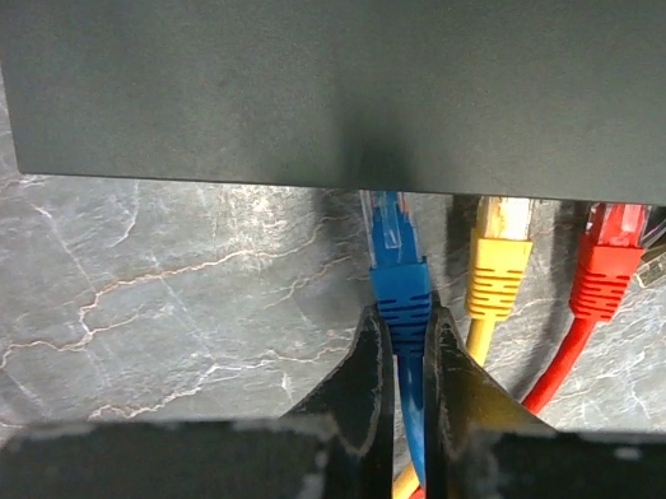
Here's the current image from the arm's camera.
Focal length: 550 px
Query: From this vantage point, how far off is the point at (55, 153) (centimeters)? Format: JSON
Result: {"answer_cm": 11.6}
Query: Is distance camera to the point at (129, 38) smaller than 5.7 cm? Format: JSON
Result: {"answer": false}
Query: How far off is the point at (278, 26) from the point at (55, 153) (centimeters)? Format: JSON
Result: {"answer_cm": 5.0}
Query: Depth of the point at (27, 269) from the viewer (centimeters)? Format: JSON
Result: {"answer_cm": 15.3}
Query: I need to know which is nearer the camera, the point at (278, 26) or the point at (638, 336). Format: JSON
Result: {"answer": "point at (278, 26)"}
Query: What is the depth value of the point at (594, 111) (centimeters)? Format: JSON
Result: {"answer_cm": 10.4}
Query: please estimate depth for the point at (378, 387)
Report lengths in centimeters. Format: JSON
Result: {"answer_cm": 9.1}
